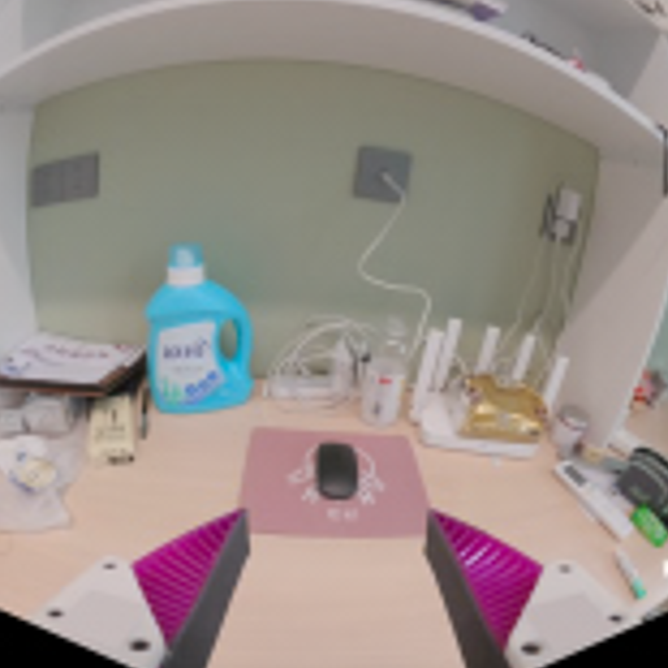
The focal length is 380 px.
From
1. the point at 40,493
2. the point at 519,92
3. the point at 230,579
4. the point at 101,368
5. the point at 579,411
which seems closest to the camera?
the point at 230,579

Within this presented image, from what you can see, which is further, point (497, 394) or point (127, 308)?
point (127, 308)

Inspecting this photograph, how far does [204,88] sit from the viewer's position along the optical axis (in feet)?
1.677

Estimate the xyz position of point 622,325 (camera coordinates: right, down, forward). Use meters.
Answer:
(0.539, -0.035, 0.553)

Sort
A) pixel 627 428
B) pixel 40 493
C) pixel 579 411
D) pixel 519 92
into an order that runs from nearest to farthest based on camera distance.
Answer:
pixel 40 493 → pixel 519 92 → pixel 579 411 → pixel 627 428

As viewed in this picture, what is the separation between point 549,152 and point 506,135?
104 mm

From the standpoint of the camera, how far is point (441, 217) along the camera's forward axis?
0.636 metres

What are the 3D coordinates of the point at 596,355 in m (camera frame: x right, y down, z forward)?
(0.526, 0.027, 0.621)

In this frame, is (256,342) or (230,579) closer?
(230,579)

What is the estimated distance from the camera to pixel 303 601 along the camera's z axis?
1.064 feet

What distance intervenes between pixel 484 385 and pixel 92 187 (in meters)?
0.782

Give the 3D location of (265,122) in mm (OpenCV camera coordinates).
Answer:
(-113, -355, 550)

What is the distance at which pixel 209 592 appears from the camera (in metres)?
0.089

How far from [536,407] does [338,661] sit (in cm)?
48.7

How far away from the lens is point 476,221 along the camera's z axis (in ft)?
2.108

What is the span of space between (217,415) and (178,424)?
69 mm

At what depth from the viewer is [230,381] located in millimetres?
618

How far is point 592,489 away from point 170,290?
2.491ft

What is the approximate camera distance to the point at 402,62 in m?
0.466

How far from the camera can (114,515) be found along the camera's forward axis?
38.2 cm

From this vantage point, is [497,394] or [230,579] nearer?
[230,579]

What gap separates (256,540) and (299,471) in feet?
0.448

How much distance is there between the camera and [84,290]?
0.629 meters
